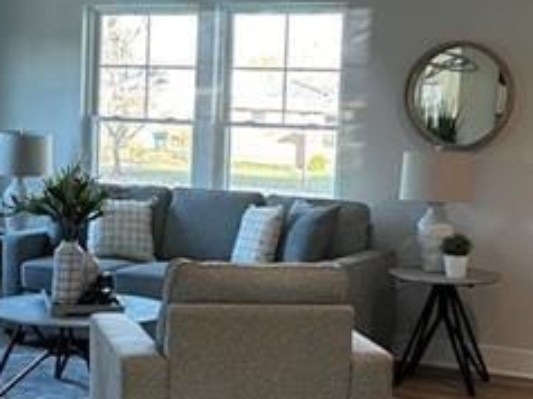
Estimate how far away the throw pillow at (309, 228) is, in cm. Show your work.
Opposite edges: (307, 201), (307, 263)
Real size ≈ 33.9 cm
Size in the image = 263 − 201 = 62 px
Focal length ≈ 1110 px
Depth = focal length × real size / size in the image = 1110 × 33.9 / 62 = 606.9 cm
